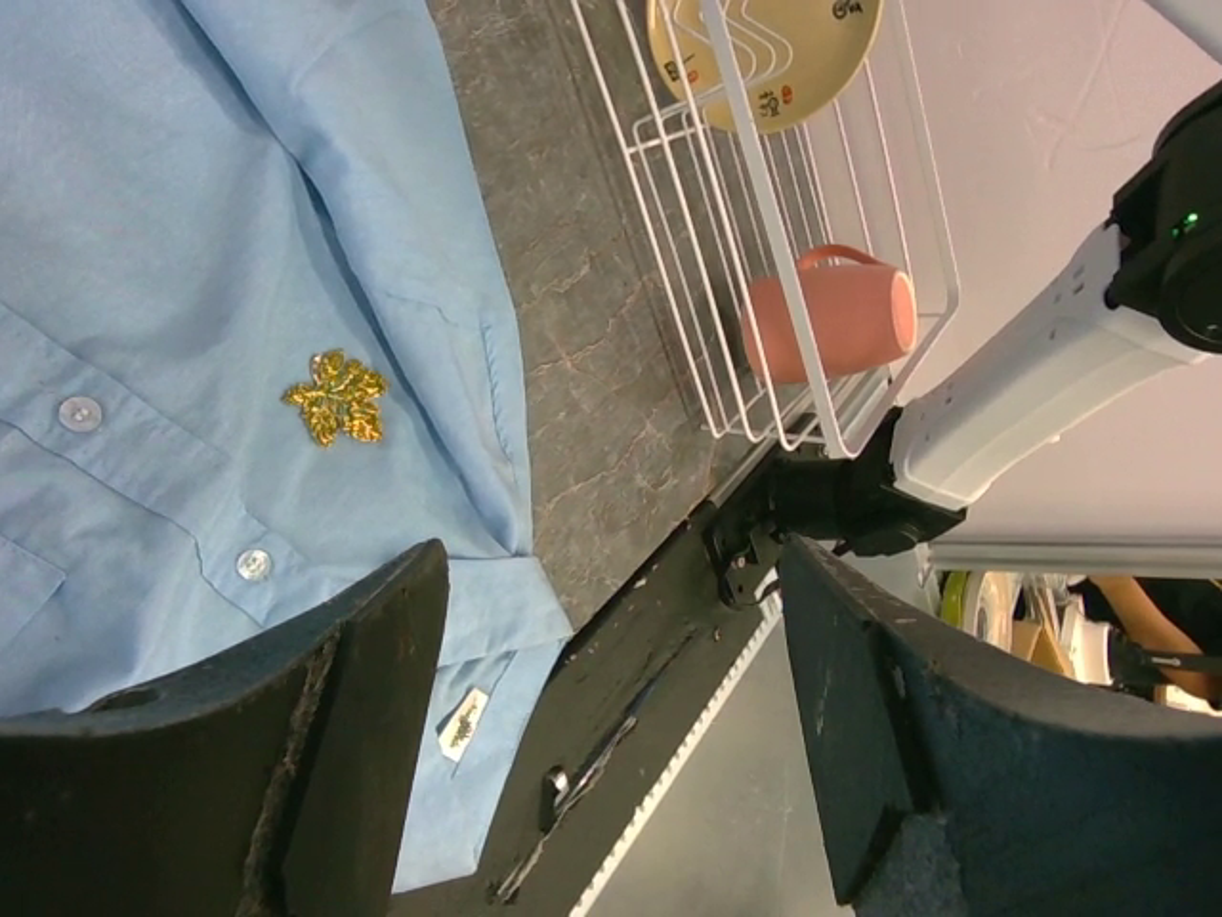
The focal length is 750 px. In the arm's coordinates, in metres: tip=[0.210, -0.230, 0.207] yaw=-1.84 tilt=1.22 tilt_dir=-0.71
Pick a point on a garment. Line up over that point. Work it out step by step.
Garment: pixel (189, 232)
Spot straight below the gripper: (229, 560)
Gap right in the image ~ -0.022 m
Gap up in the image ~ 0.120 m
Image right, in the arm's axes = (cos(yaw), sin(yaw)) = (cos(-1.84), sin(-1.84)) = (-0.266, -0.964)
Image up, in the arm's axes = (-sin(yaw), cos(yaw)) = (0.964, -0.266)
Move = gap right * image right + gap up * image up = -0.022 * (-0.266, -0.964) + 0.120 * (0.964, -0.266) = (0.122, -0.011) m
New position = tip + move = (0.210, -0.230) + (0.122, -0.011) = (0.332, -0.241) m
Distance to move = sqrt(0.122**2 + (-0.011)**2) = 0.122 m
Lined up before the move (within 0.02 m)? 0.122 >= 0.02, so no
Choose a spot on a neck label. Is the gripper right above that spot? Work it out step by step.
Neck label: pixel (459, 723)
Spot straight below the gripper: (229, 560)
Gap right in the image ~ 0.111 m
Gap up in the image ~ -0.076 m
Image right, in the arm's axes = (cos(yaw), sin(yaw)) = (cos(-1.84), sin(-1.84)) = (-0.266, -0.964)
Image up, in the arm's axes = (-sin(yaw), cos(yaw)) = (0.964, -0.266)
Move = gap right * image right + gap up * image up = 0.111 * (-0.266, -0.964) + (-0.076) * (0.964, -0.266) = (-0.103, -0.087) m
New position = tip + move = (0.210, -0.230) + (-0.103, -0.087) = (0.107, -0.317) m
Distance to move = sqrt((-0.103)**2 + (-0.087)**2) = 0.135 m
Lined up (within 0.02 m)? 0.135 >= 0.02, so no
